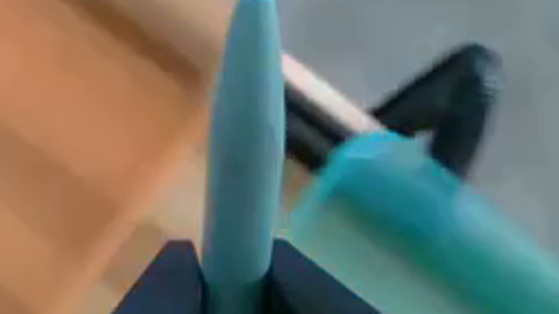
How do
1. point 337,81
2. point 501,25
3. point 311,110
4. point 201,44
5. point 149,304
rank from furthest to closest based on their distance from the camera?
point 501,25
point 337,81
point 311,110
point 201,44
point 149,304

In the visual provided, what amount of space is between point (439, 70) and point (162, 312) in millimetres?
310

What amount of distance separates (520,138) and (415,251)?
1271 mm

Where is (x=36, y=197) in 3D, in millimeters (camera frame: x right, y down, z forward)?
(-101, 17, 281)

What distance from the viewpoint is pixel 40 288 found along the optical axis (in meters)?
0.271

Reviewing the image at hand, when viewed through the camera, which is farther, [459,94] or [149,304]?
[459,94]

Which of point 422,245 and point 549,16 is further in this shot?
point 549,16

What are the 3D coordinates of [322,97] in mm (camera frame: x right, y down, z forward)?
(18, -28, 331)

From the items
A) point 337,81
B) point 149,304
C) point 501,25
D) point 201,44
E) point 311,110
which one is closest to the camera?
point 149,304

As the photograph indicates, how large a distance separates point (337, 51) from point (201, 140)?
113.2 cm

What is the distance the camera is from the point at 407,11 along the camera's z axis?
151.8cm

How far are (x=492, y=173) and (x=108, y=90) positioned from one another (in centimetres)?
126.7

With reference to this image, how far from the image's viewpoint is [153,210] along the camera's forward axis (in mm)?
299

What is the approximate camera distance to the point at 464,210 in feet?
0.968

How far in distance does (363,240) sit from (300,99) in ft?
0.232

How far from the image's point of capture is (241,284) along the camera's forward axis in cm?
9.4

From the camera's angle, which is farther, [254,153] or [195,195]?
[195,195]

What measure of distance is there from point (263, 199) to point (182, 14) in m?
0.208

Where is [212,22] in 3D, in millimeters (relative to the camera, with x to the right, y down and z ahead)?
(-27, -53, 277)

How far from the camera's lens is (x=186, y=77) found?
0.318m

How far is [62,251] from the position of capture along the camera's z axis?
279 millimetres

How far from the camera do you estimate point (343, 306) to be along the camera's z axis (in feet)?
0.274

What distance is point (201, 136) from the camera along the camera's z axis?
1.043 feet
